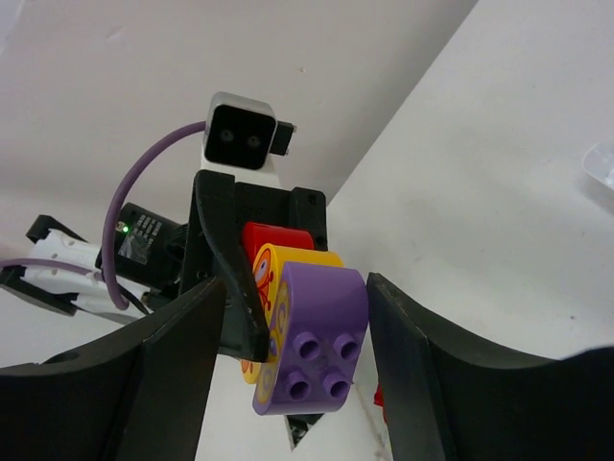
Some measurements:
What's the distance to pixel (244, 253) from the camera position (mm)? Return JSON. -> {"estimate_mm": 194}
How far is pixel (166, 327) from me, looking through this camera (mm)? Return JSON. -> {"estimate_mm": 91}
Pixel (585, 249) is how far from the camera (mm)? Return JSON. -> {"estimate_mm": 308}
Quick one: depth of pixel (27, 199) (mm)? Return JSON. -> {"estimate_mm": 638}
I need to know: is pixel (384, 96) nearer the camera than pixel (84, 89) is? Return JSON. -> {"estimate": false}
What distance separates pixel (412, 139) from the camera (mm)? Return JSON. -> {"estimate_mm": 589}
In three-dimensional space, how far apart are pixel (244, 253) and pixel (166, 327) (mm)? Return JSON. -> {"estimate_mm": 103}
